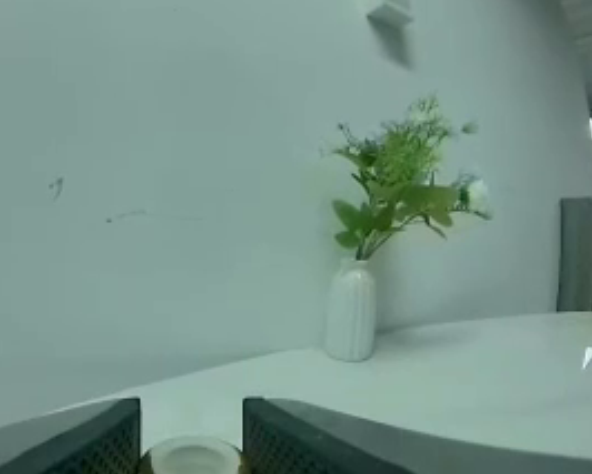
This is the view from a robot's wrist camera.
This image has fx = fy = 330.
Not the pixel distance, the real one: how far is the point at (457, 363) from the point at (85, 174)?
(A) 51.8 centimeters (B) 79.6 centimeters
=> A
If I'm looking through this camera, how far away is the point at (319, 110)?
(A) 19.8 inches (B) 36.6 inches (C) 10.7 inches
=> A
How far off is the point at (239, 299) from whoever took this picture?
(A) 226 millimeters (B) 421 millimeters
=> B
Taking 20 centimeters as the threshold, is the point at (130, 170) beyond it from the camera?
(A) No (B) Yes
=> B
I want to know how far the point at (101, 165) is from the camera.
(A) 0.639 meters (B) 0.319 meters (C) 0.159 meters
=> B
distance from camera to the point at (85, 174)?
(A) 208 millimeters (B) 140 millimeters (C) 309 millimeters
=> C
